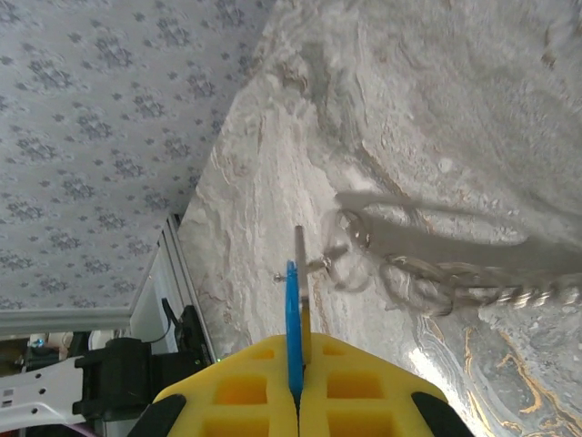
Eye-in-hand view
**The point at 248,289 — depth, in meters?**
That's 0.434 meters.

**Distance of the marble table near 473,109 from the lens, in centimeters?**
I'd say 24.1 centimeters.

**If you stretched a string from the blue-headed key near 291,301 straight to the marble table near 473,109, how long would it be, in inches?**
That's roughly 9.1 inches.

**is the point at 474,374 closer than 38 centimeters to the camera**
Yes

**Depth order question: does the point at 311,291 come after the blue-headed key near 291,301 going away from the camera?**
Yes

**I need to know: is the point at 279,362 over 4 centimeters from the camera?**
Yes

